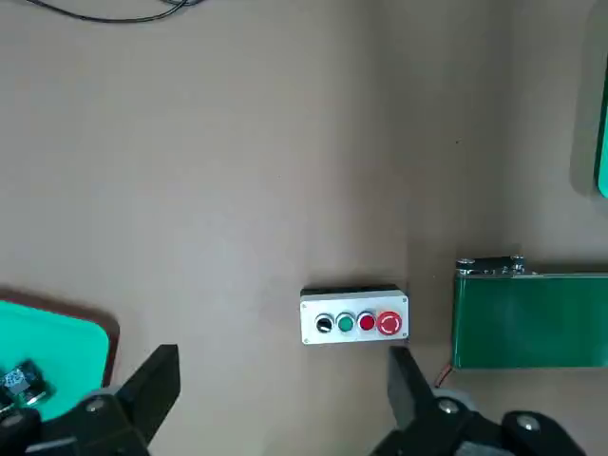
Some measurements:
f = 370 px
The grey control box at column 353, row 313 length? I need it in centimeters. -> 17.0
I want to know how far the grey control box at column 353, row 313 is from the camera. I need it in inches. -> 22.7
